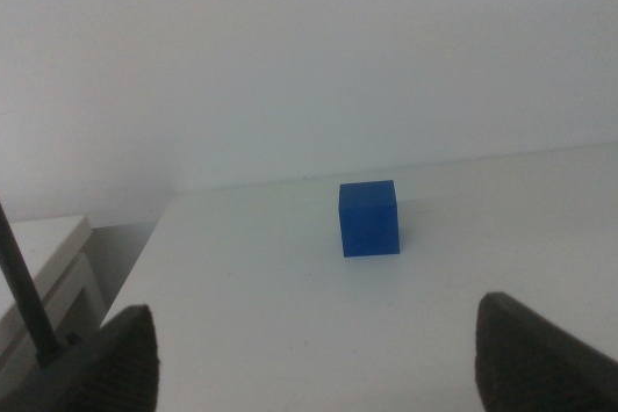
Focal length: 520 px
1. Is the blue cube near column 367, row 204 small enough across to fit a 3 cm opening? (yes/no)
no
